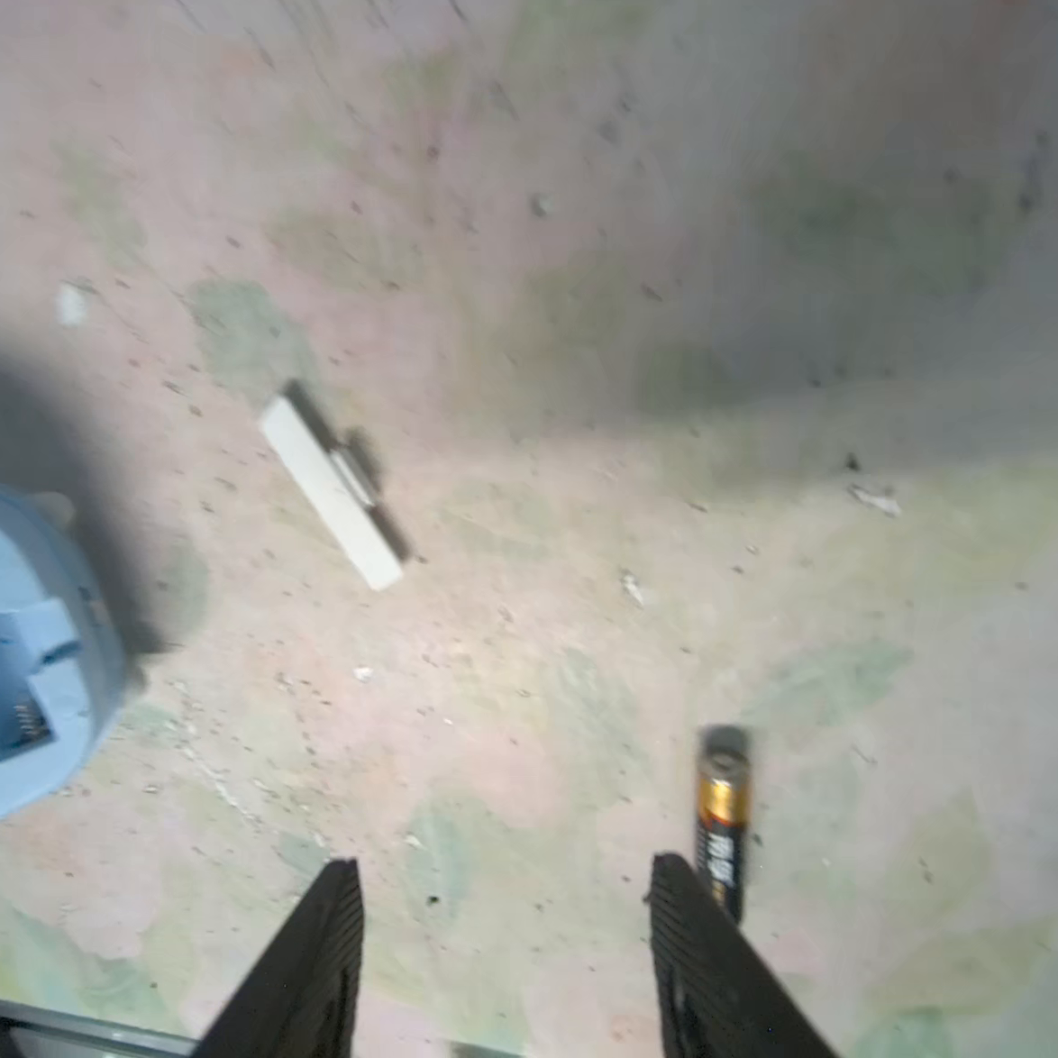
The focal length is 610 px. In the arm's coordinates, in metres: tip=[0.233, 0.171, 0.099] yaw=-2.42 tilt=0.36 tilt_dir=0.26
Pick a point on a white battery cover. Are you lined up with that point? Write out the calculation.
White battery cover: at (333, 492)
Spot straight below the gripper: (590, 638)
Gap right in the image ≈ -0.077 m
Gap up in the image ≈ 0.034 m
Image right, in the arm's axes = (cos(yaw), sin(yaw)) = (cos(-2.42), sin(-2.42)) = (-0.751, -0.661)
Image up, in the arm's axes = (-sin(yaw), cos(yaw)) = (0.661, -0.751)
Move = gap right * image right + gap up * image up = -0.077 * (-0.751, -0.661) + 0.034 * (0.661, -0.751) = (0.080, 0.025) m
New position = tip + move = (0.233, 0.171) + (0.080, 0.025) = (0.313, 0.196) m
Length of the move = sqrt(0.080^2 + 0.025^2) = 0.084 m
Lined up (within 0.02 m)? 0.084 >= 0.02, so no
